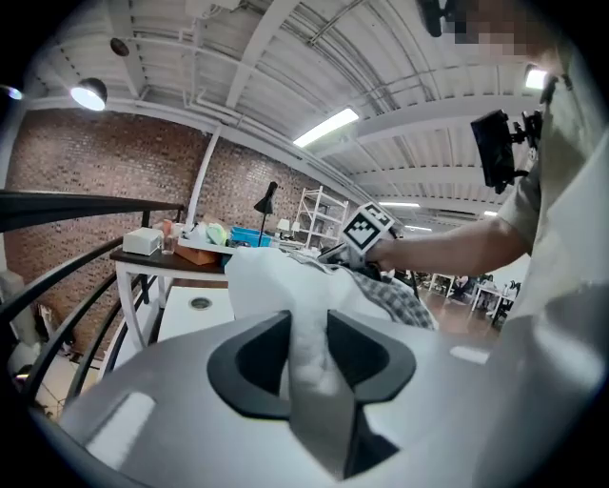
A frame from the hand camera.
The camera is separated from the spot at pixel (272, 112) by 2.0m.
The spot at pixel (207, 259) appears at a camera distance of 0.6m.
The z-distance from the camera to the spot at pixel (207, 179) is 2.2m.
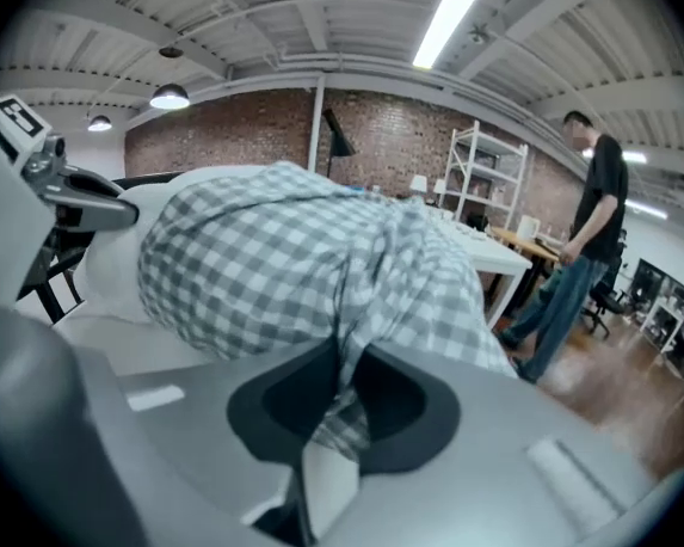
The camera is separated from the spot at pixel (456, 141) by 2.0m.
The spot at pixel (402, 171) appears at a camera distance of 2.4m.
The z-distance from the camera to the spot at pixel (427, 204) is 2.3m.
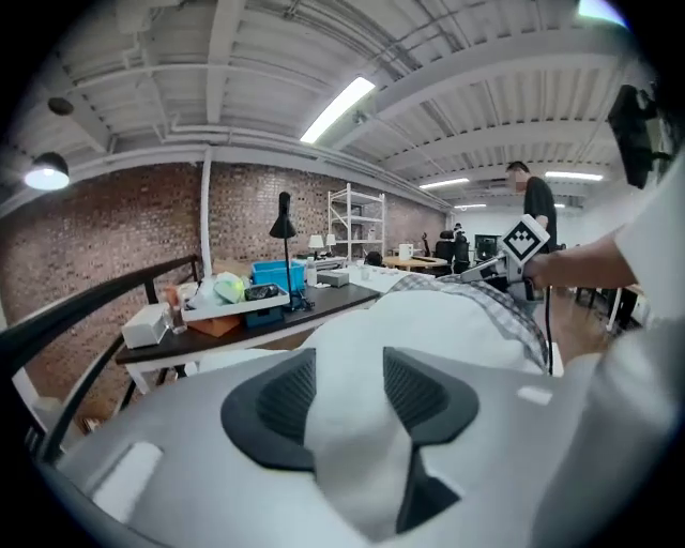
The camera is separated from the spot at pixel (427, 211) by 5.5m.
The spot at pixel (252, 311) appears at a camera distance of 0.5m.
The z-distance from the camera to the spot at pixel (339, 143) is 2.2m.
